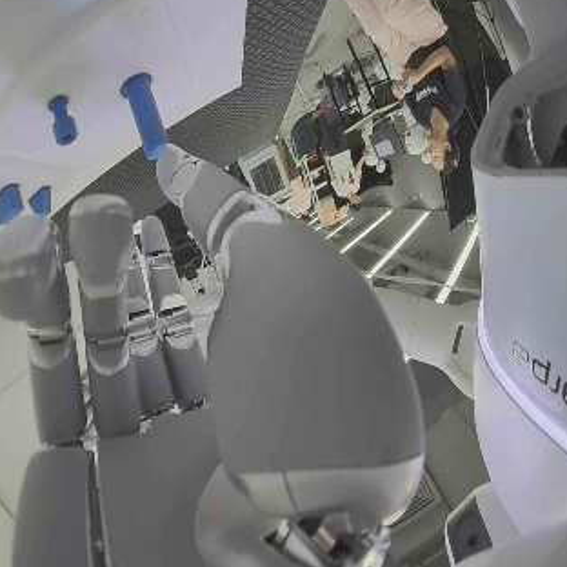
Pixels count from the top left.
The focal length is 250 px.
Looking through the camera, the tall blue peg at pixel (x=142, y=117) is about 11.2cm away.
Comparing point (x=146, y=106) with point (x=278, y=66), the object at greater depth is point (x=278, y=66).
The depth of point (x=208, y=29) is 11.2cm.
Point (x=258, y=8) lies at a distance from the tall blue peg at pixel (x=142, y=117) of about 9.9cm.
